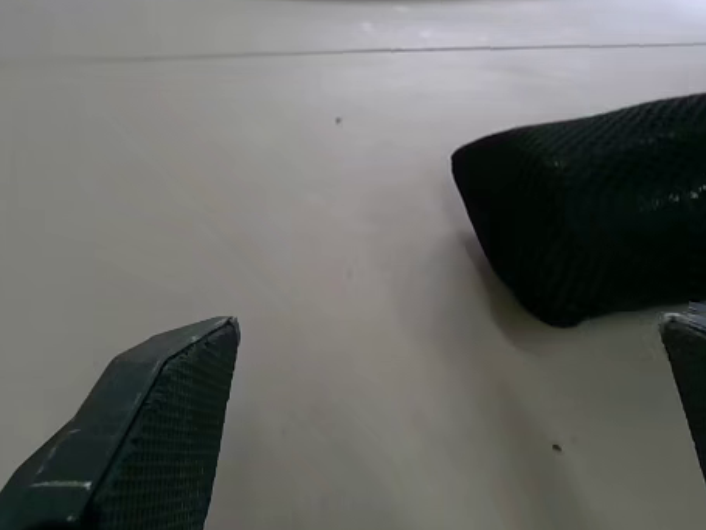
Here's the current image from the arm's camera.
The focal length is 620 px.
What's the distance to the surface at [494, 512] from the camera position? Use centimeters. 13.9 cm
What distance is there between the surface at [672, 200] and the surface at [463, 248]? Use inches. 2.6 in
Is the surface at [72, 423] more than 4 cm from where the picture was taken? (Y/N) Y
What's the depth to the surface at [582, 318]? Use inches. 7.2 in
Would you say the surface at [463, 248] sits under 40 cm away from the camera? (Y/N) Y
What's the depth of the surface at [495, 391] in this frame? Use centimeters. 16.6 cm
